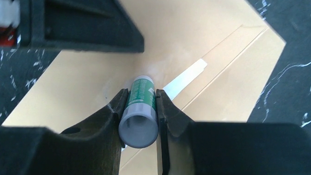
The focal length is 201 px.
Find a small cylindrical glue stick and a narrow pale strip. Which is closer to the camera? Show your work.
Small cylindrical glue stick: at (140, 112), depth ≈ 10.0 cm
Narrow pale strip: at (186, 77), depth ≈ 16.7 cm
Depths: 10.0 < 16.7
Answer: small cylindrical glue stick
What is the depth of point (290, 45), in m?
0.160
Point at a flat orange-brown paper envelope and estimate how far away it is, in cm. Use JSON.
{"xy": [187, 12], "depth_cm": 15.4}
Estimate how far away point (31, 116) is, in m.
0.180
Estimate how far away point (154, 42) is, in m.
0.160
